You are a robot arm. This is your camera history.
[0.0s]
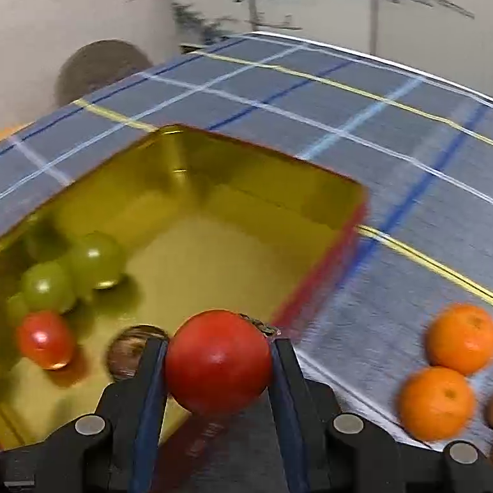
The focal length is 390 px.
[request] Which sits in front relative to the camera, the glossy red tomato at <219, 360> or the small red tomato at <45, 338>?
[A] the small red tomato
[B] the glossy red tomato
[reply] [B] the glossy red tomato
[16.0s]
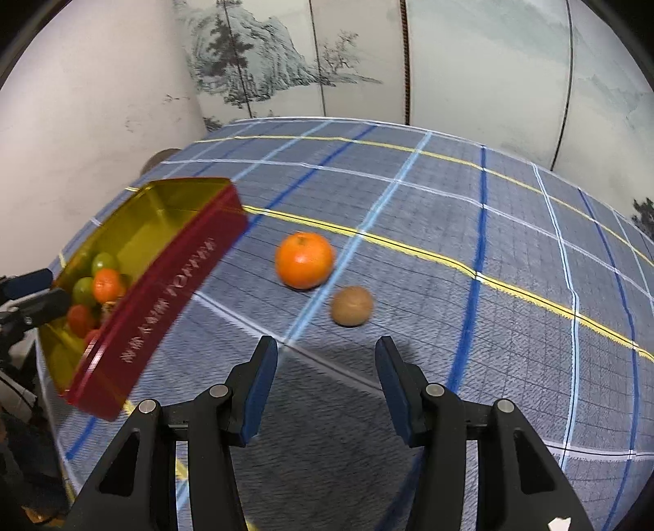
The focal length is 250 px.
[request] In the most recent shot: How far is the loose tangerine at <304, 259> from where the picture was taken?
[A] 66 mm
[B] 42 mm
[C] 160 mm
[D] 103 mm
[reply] [C] 160 mm
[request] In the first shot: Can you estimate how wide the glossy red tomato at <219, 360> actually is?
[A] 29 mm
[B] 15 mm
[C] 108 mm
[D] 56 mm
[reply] [A] 29 mm
